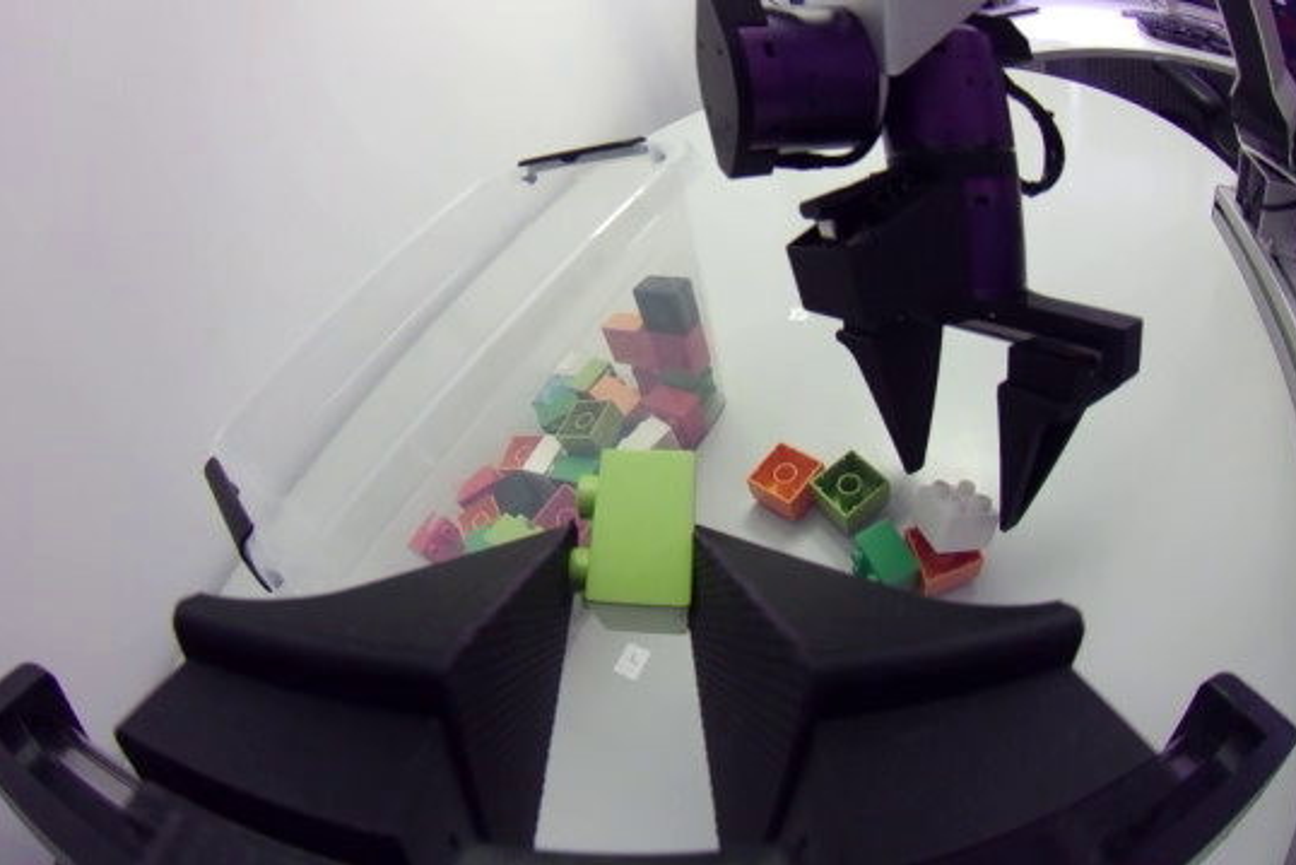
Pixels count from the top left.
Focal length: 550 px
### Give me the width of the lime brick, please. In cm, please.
2.0

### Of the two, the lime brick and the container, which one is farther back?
container

